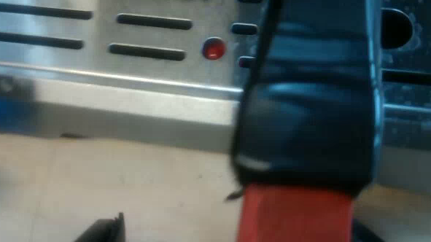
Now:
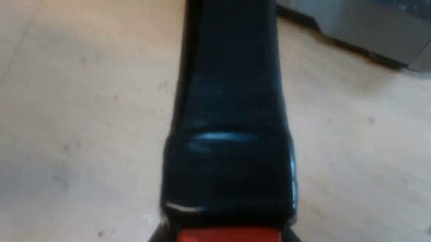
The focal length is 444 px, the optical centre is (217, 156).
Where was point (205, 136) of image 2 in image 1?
moved
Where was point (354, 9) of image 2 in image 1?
[411, 156]
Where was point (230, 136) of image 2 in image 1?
moved
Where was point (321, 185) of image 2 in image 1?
out of view
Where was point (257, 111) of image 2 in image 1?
moved
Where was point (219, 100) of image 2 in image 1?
moved
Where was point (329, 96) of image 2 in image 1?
out of view
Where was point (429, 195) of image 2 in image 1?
out of view
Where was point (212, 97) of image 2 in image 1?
moved
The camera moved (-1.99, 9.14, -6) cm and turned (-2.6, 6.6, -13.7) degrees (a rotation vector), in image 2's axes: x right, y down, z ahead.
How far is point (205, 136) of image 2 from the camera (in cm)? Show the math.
Match in image 1: it moved, so can't triangulate
Depth by eye ≈ 9.2 cm
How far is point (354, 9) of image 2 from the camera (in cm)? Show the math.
Match in image 1: (411, 156)
Lens distortion: small
With the camera's turn undone = (411, 156) rotated by (2.6, -6.6, 13.7) degrees = (350, 175)
Parallax in y = 175 − 9 = 166 px
Pixels from centre = 175 − 156 = 19 px
Depth = (focal length × move down − pixels from centre × move ahead) / parallax = (444 × 9.14 − 19 × (-6)) / 166 = (4058.16 − (-114)) / 166 = 4172.16 / 166 = 25.1 cm
